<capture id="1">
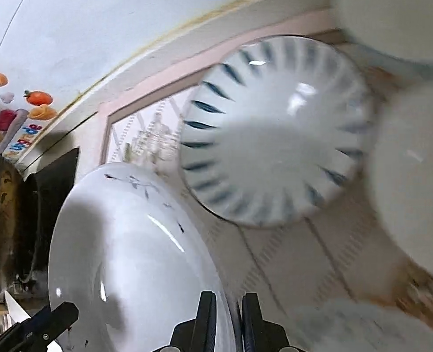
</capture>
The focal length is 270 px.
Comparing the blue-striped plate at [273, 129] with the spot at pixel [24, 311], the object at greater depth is the spot at pixel [24, 311].
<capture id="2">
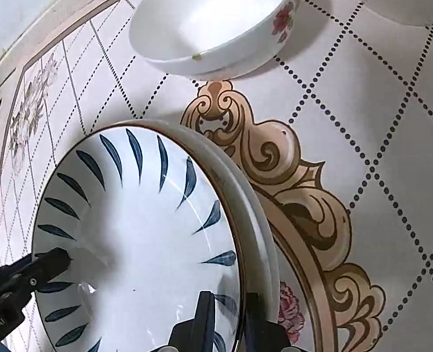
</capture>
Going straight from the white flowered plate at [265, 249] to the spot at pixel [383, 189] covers 7.9 cm.
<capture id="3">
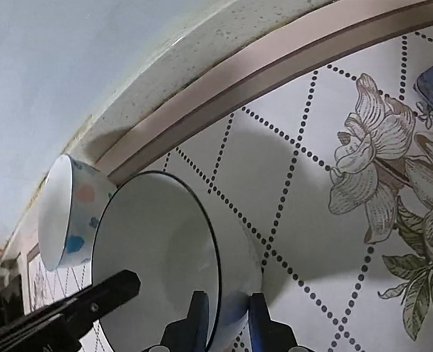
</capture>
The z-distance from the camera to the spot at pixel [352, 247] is 12.2 cm.
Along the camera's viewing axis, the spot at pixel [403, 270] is 10.2 cm out.
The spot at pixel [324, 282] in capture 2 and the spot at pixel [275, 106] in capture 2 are 11.1 cm apart.
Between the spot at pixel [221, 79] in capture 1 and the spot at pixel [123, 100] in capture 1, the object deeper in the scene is the spot at pixel [123, 100] in capture 1.
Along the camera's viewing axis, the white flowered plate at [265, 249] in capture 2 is 11.1 cm out.
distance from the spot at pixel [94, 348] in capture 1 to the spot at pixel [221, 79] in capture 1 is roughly 27.2 cm
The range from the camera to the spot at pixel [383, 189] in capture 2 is 13.1 cm.
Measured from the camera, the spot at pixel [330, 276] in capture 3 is 12.5 cm away.
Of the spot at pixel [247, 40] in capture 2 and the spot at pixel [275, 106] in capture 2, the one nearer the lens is the spot at pixel [247, 40] in capture 2.
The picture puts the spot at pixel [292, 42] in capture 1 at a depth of 22.8 cm.
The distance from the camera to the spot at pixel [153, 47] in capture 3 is 20.4 cm.
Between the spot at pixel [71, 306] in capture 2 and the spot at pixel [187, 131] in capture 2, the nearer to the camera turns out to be the spot at pixel [187, 131] in capture 2.
